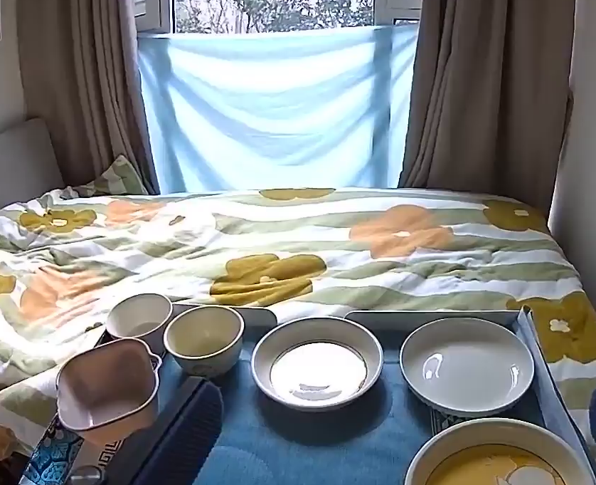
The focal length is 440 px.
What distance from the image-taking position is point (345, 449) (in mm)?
451

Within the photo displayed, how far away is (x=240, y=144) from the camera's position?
176.0cm

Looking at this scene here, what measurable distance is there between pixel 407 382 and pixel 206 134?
1505 mm

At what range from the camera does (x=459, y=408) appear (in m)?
0.471

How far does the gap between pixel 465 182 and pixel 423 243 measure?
1.555ft

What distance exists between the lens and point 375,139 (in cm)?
166.9

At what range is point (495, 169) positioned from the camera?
1476 millimetres

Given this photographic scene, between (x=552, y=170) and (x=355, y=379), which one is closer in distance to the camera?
(x=355, y=379)

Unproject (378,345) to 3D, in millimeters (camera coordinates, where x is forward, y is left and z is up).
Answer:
(551, -101, -133)

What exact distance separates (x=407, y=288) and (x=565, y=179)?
773 mm

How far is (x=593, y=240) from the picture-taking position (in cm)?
105.7

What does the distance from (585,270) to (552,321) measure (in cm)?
43.1

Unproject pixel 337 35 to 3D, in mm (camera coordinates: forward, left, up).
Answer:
(1511, -113, 773)

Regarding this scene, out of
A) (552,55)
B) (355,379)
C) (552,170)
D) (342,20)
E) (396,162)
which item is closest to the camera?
(355,379)

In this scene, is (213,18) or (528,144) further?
(213,18)

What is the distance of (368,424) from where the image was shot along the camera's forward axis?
47.9cm

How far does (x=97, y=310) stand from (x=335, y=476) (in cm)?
83.1

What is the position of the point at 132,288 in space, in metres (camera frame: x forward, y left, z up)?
(1.104, 0.445, -0.115)

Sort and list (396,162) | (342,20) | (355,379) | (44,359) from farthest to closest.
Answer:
(396,162)
(342,20)
(44,359)
(355,379)

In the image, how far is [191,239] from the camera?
1284 millimetres

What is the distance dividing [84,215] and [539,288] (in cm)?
145.7

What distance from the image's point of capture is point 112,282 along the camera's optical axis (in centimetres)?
115.5

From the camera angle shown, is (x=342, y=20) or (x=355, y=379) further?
(x=342, y=20)
